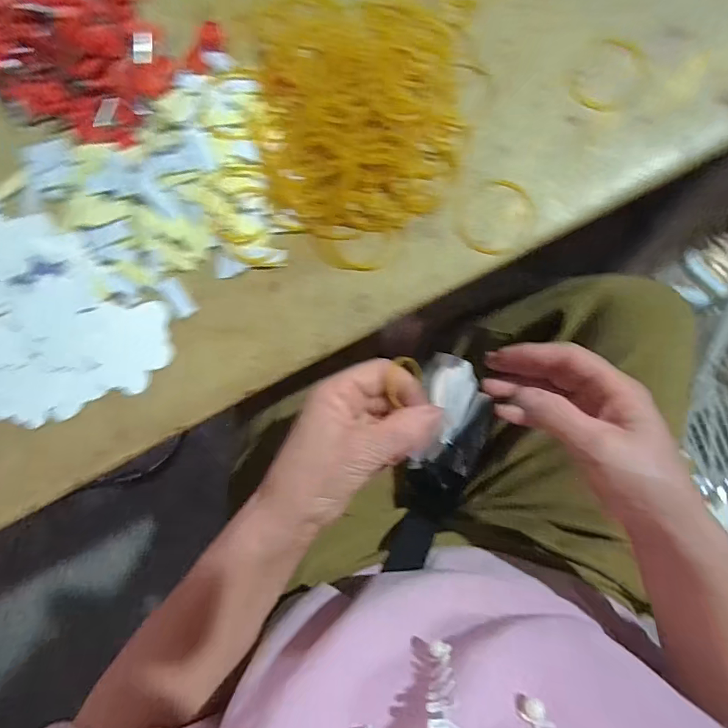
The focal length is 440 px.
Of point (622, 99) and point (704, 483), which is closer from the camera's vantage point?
point (622, 99)

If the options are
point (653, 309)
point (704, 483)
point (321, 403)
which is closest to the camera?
point (321, 403)

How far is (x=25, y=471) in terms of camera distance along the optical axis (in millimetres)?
298

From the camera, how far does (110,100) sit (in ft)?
0.98

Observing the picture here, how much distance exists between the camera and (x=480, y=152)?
287 mm

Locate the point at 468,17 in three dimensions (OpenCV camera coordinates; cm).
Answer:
(6.9, -22.7, 29.0)

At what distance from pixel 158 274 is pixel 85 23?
6.62 inches

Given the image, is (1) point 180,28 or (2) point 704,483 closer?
(1) point 180,28

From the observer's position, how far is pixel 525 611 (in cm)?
32.6

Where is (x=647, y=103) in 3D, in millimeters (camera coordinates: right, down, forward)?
(181, -166, 281)

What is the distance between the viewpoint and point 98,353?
296 mm

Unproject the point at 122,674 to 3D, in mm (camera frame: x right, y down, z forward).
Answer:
(-163, 209, 298)

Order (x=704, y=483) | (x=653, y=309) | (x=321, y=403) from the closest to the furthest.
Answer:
(x=321, y=403)
(x=653, y=309)
(x=704, y=483)

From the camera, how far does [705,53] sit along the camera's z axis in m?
0.28

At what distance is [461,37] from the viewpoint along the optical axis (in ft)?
0.95

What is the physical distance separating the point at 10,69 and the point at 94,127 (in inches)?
2.82

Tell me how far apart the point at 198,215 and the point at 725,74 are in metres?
0.35

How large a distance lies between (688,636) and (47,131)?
53.4 centimetres

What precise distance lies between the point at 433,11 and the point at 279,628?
16.93 inches

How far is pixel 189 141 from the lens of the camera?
11.42 inches

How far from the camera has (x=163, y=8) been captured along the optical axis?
29.7 cm

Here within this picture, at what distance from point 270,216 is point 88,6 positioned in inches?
7.12

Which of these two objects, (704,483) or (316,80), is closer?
(316,80)
